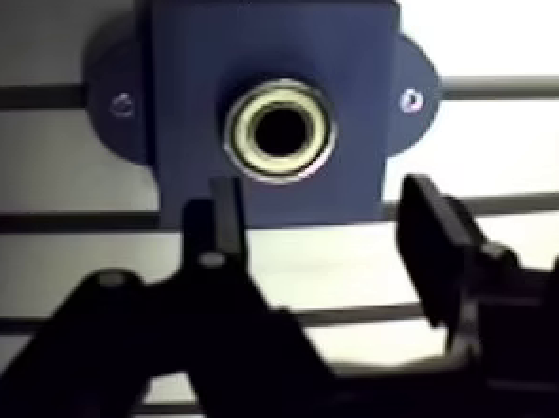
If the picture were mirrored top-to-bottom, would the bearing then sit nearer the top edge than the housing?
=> yes
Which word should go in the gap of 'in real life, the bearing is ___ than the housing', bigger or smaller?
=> smaller
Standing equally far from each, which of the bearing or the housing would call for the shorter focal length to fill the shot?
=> the housing
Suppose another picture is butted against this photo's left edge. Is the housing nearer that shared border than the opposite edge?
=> yes
